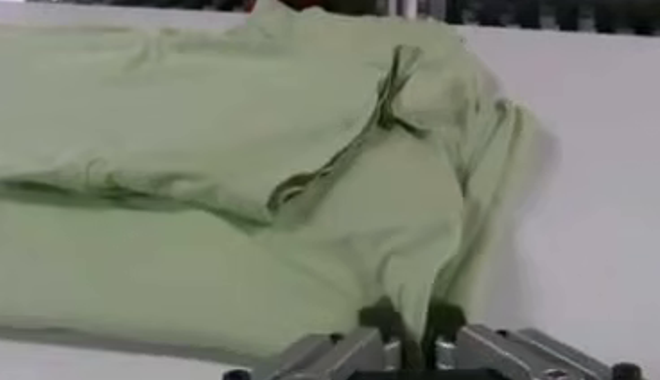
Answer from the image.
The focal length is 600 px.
In this picture, how far from the camera is the spot at pixel 531,255? Answer: roughly 10.6 in
Could you estimate how far the spot at pixel 533,97 is from the camera? Answer: roughly 15.6 in
How much distance separates the camera from the spot at pixel 187,291? Answer: roughly 10.7 in
What's the camera depth reading for the spot at pixel 603,318? Answer: roughly 9.2 in
What's the distance to the spot at pixel 187,241 from the camera position? Answer: roughly 11.8 in
What's the depth of the spot at pixel 338,153 in this frame? Answer: roughly 13.2 in
What is the depth value of the spot at pixel 287,137? Answer: roughly 14.3 in
